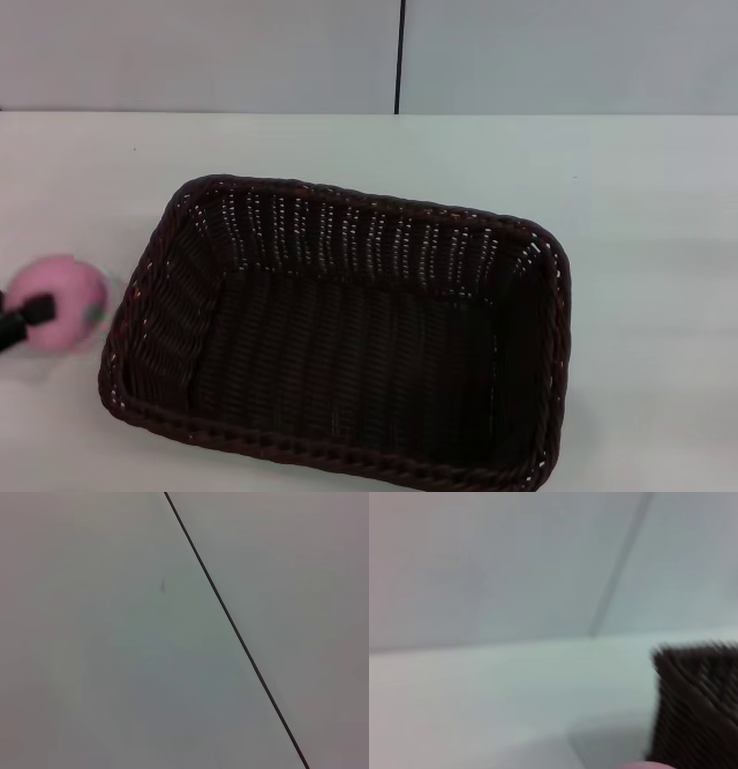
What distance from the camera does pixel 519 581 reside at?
47.3cm

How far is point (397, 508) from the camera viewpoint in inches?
13.83

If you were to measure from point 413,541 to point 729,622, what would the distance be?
0.596m

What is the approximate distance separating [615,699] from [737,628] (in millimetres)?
402

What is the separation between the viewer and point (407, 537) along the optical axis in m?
0.369

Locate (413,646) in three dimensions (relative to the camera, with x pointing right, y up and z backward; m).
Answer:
(-0.142, -0.016, -0.443)

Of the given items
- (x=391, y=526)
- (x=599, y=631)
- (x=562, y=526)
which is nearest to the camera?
(x=391, y=526)

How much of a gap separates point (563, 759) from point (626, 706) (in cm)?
13.4

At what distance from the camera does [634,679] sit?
556 millimetres

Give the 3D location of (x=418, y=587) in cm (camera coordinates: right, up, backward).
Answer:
(-12.6, 4.0, -40.5)

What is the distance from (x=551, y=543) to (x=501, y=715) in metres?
0.184

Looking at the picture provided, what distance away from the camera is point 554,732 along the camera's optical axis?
0.423 meters

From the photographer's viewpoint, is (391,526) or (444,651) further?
(444,651)

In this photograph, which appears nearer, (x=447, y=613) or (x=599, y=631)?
(x=447, y=613)

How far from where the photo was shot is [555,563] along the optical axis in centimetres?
48.3

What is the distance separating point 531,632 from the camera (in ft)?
1.741

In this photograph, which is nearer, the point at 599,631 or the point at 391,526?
the point at 391,526

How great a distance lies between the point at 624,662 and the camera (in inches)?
23.11

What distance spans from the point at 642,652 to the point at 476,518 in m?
0.330

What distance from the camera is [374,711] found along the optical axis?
36.5 cm

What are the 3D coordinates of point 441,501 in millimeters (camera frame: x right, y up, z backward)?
(-94, 109, -367)

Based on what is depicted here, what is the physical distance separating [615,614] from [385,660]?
30.4 centimetres

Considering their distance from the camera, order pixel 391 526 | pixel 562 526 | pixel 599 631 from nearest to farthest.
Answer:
1. pixel 391 526
2. pixel 562 526
3. pixel 599 631
